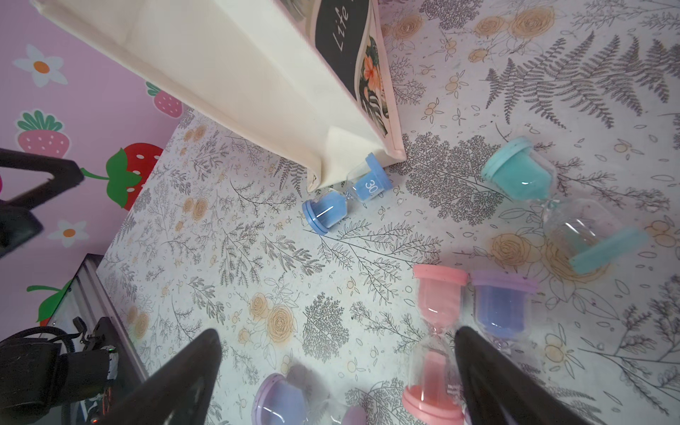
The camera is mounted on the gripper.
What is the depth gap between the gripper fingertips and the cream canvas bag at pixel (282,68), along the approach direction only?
0.157 metres more.
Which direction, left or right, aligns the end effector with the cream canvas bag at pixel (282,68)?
It's left for the cream canvas bag at pixel (282,68).
